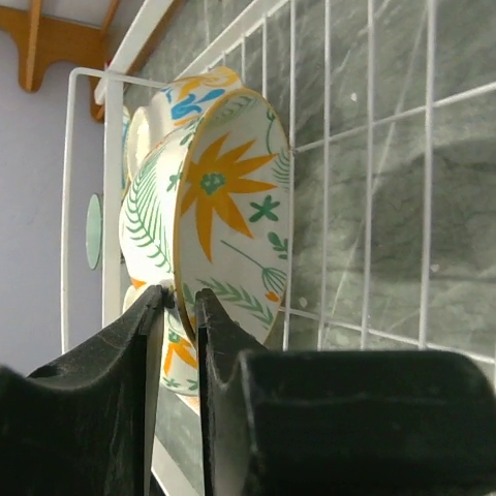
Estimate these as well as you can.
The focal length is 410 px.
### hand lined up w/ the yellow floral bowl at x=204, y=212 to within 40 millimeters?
Yes

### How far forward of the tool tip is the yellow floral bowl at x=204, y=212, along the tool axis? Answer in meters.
0.067 meters

